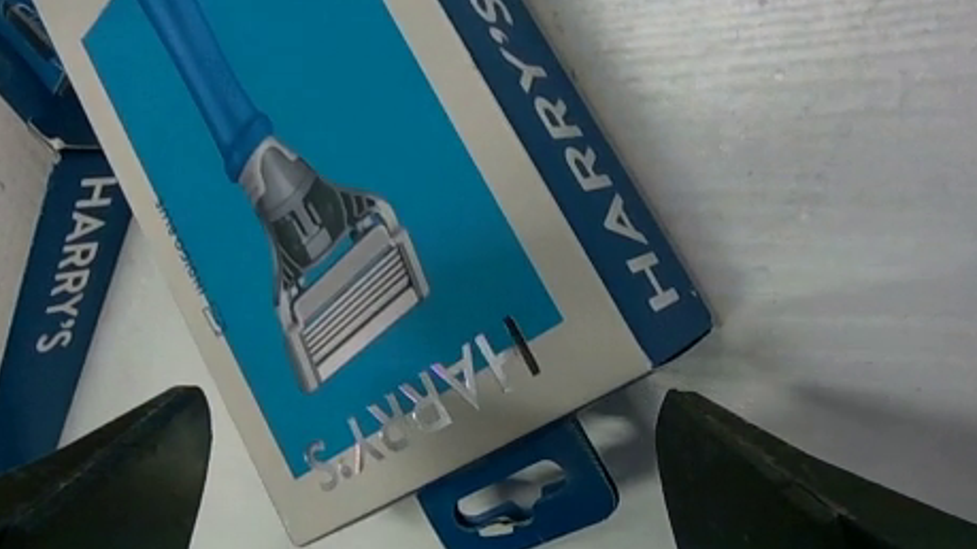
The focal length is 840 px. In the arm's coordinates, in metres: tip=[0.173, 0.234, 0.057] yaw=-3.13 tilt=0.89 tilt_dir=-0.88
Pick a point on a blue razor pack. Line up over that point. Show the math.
Blue razor pack: at (418, 260)
Where the gripper would land: (477, 370)
Error right in the image ≈ -0.015 m
Error up in the image ≈ 0.019 m
Image right, in the arm's axes = (cos(yaw), sin(yaw)) = (cos(-3.13), sin(-3.13)) = (-1.000, -0.012)
Image up, in the arm's axes = (-sin(yaw), cos(yaw)) = (0.012, -1.000)
Move = error right × image right + error up × image up = -0.015 × (-1.000, -0.012) + 0.019 × (0.012, -1.000) = (0.015, -0.019) m
Goal = tip + move = (0.173, 0.234) + (0.015, -0.019) = (0.188, 0.215) m
Distance to move = √(0.015² + (-0.019)²) = 0.024 m
Lined up before the move (within 0.02 m)? 0.024 ≥ 0.02, so no
